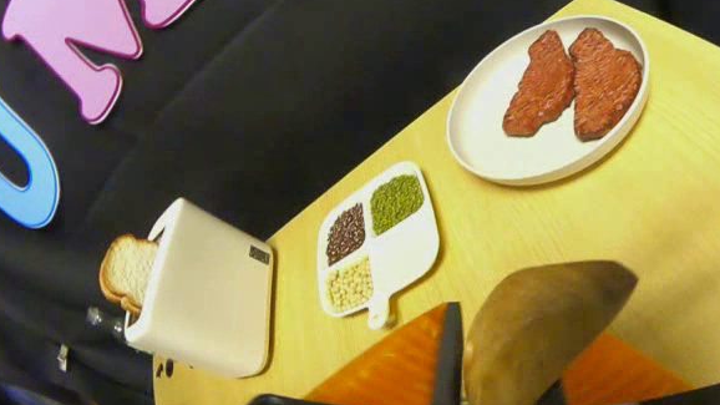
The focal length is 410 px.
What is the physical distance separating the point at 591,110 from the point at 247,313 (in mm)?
449

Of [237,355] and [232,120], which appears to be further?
[232,120]

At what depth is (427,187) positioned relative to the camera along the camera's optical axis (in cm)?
39.4

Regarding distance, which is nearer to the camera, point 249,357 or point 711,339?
point 711,339

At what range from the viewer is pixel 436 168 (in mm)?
400

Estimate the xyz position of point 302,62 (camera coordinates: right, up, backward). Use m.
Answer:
(-0.093, 0.220, -0.544)

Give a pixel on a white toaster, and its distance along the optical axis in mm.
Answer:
(211, 290), 446 mm

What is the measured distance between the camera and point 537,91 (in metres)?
0.320

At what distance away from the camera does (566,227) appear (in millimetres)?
256

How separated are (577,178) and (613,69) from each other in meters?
0.110

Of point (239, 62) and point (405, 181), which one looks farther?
point (239, 62)

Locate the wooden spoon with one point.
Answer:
(527, 358)

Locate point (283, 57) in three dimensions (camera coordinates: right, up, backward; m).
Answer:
(-0.121, 0.224, -0.535)

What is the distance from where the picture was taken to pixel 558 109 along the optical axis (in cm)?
29.5

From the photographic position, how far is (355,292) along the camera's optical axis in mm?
383

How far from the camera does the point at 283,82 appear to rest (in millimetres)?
558

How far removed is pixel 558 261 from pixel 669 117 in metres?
0.147

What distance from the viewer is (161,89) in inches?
20.96

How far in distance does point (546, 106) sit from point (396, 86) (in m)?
0.323
